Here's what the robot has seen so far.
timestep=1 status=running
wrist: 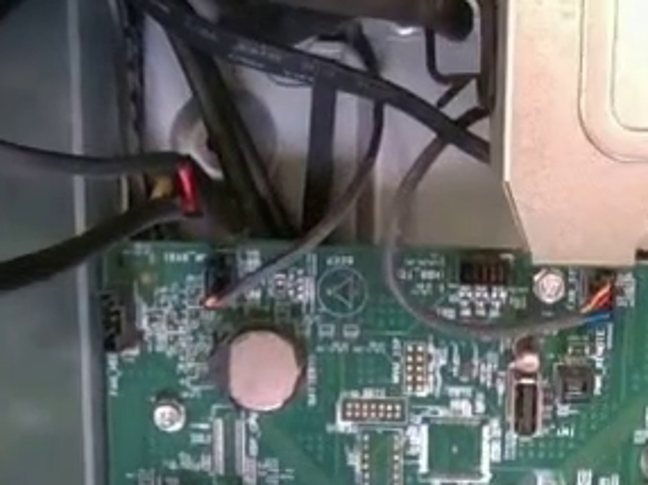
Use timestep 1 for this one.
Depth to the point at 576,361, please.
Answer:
Roughly 213 mm from the viewpoint.
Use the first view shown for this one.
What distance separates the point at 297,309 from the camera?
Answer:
Around 221 mm.
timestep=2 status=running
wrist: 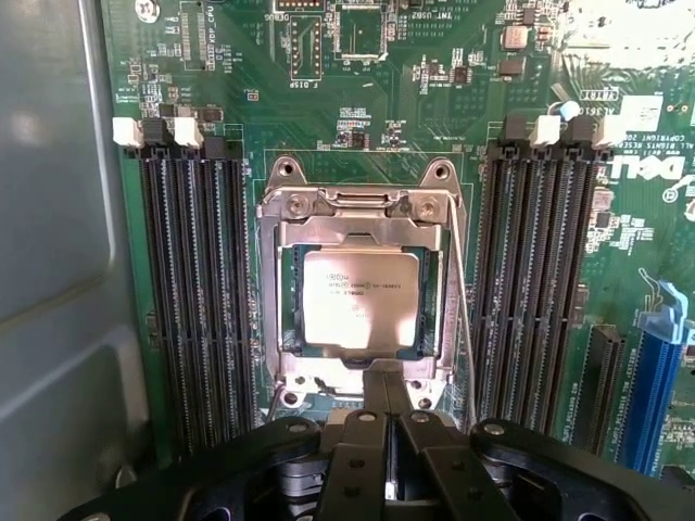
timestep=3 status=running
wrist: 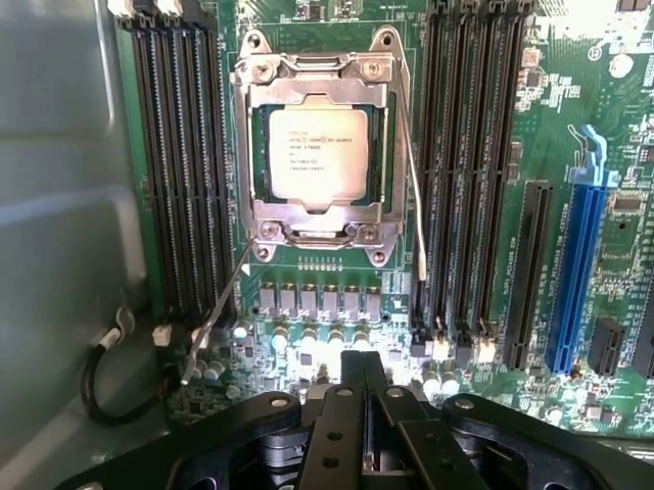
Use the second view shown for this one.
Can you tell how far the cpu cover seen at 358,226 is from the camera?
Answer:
It's 152 mm away.
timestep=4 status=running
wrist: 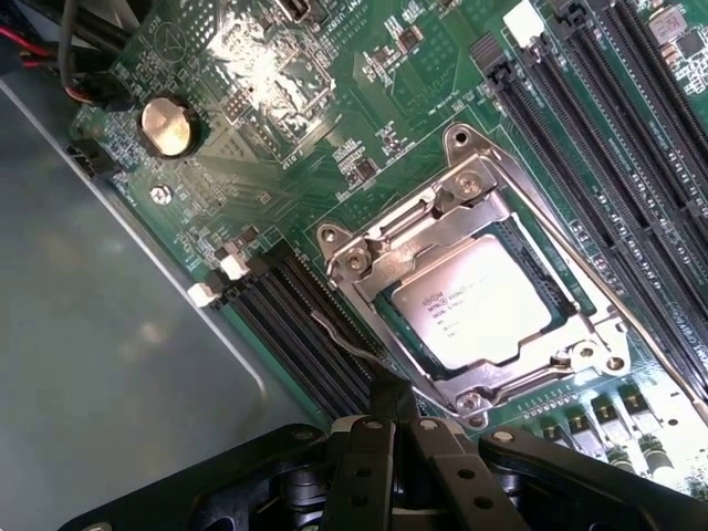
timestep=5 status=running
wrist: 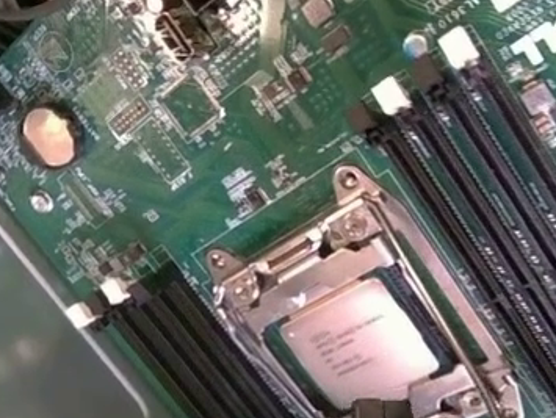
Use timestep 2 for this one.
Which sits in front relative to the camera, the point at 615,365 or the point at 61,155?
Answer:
I'd say the point at 61,155.
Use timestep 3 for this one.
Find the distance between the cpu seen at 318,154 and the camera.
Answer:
172 mm or so.
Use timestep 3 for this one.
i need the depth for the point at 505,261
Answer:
Roughly 185 mm from the viewpoint.
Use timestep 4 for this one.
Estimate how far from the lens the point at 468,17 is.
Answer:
I'd say 122 mm.
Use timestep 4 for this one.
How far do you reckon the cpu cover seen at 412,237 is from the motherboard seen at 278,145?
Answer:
About 56 mm.
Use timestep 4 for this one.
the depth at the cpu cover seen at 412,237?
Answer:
It's 144 mm away.
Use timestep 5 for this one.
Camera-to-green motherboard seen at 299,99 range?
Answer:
182 mm or so.
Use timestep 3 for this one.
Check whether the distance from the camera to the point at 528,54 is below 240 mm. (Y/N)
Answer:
Y
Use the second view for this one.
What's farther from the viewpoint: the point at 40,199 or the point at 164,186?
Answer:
The farther one is the point at 164,186.
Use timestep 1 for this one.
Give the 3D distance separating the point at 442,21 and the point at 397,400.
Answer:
About 109 mm.
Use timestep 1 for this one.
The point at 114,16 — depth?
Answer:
That's 225 mm.
